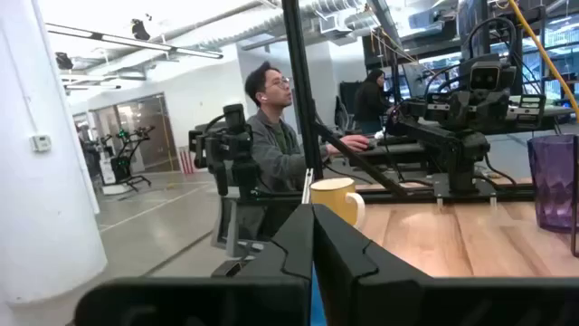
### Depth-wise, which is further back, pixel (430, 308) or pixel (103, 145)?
pixel (103, 145)

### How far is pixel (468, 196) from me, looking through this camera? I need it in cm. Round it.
68

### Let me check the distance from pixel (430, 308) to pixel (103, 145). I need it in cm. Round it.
638

